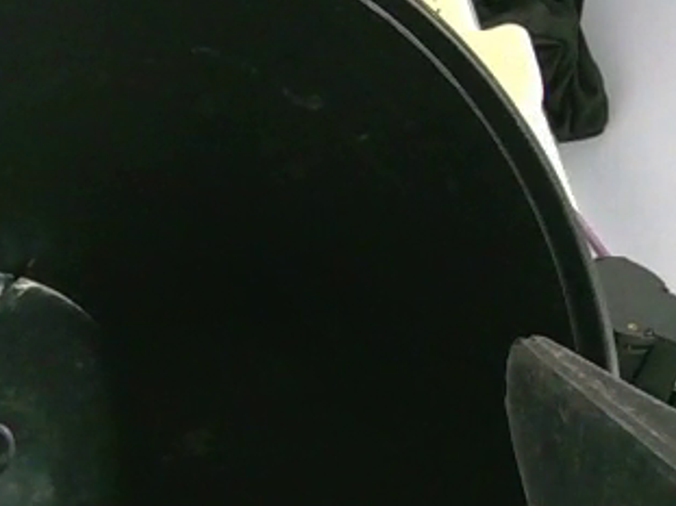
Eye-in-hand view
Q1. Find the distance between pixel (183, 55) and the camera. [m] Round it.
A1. About 0.30 meters.

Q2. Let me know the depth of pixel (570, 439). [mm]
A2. About 124 millimeters.

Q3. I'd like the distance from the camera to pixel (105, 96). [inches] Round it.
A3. About 12 inches.

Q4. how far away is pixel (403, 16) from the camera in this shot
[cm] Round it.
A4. About 30 centimeters.

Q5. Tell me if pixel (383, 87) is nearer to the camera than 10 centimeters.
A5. No.

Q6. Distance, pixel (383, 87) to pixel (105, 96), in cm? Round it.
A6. About 9 centimeters.

